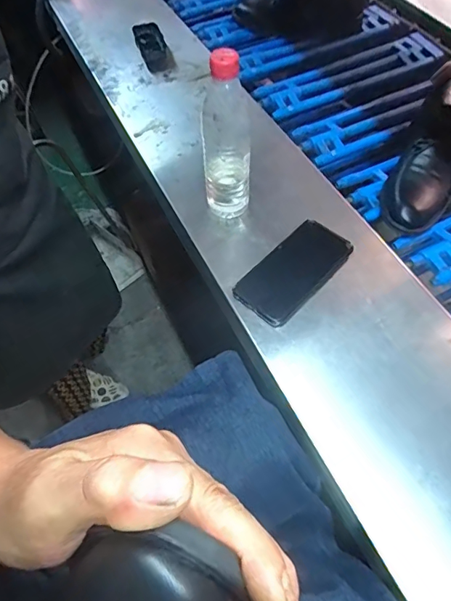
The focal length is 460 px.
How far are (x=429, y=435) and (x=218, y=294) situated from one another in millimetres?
291

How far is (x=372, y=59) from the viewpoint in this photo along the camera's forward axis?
0.973 m

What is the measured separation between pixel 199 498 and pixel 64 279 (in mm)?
766

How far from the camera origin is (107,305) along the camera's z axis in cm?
104.8

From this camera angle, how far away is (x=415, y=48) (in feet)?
3.215

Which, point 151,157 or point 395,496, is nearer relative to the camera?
point 395,496

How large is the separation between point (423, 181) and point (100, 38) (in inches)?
29.88

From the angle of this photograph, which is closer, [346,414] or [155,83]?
[346,414]

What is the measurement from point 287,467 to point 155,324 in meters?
1.103

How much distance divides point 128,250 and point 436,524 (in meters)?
1.348

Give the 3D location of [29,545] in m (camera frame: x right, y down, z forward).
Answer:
(-0.072, 0.090, 0.169)

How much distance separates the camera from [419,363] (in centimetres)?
53.4

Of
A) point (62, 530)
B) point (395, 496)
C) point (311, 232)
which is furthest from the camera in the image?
point (311, 232)

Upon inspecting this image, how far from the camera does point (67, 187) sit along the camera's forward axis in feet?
6.060

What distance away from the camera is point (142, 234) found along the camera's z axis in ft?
4.534

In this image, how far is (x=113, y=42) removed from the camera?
988 millimetres

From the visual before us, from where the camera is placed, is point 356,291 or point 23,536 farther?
point 356,291

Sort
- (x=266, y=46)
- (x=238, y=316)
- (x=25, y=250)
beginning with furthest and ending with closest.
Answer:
(x=266, y=46) > (x=25, y=250) > (x=238, y=316)

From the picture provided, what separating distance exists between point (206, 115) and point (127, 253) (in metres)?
1.128

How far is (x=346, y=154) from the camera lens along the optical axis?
81.5 centimetres

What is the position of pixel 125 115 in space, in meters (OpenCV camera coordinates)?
(-0.182, -0.338, 0.828)

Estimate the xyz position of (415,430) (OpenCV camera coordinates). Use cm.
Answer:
(19.8, 13.5, 48.9)

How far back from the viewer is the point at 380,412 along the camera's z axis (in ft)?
1.657
